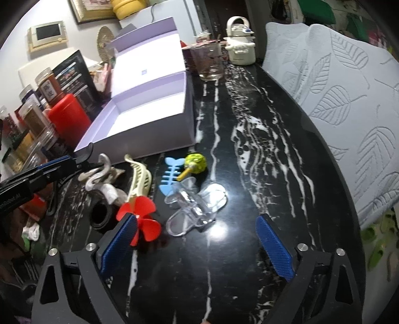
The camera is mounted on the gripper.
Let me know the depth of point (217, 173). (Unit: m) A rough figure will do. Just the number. 0.19
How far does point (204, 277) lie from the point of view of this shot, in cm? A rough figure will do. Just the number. 12
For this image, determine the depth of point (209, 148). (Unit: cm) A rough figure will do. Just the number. 22
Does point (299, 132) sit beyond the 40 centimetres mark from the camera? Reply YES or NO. NO
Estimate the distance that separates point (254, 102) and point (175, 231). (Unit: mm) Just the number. 272
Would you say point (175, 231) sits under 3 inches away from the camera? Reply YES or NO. NO
